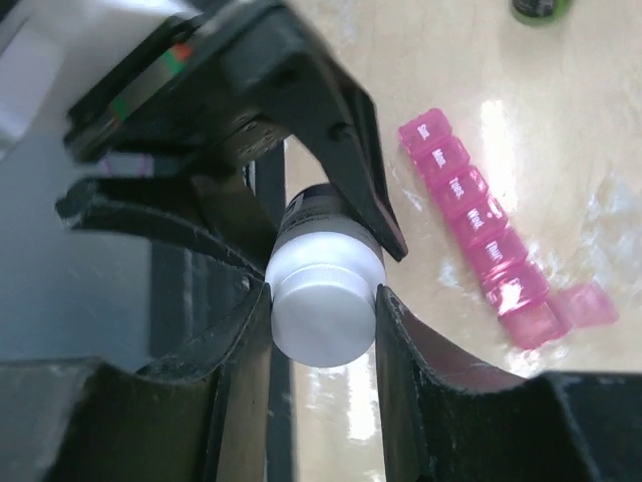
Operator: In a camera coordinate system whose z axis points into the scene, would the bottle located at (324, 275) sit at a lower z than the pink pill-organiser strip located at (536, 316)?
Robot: Yes
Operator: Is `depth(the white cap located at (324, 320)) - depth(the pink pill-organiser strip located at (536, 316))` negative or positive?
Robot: Negative
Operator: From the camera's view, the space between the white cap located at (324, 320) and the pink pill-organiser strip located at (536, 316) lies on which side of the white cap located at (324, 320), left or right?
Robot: Right
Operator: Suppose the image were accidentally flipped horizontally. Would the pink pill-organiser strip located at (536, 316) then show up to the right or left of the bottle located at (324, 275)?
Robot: Left
